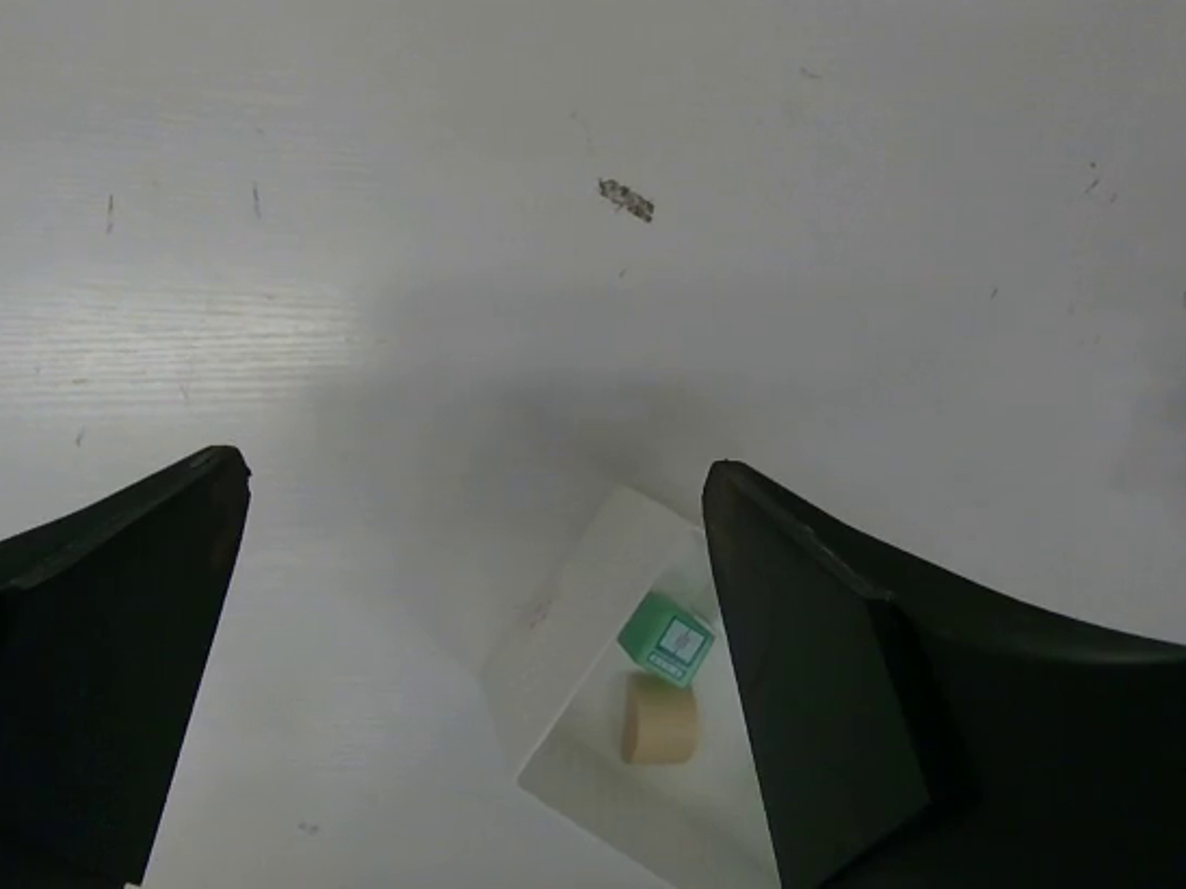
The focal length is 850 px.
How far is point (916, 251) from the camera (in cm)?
43.5
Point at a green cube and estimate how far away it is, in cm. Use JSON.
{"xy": [665, 639], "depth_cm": 38.8}
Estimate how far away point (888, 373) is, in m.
0.43
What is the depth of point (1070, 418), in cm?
45.2
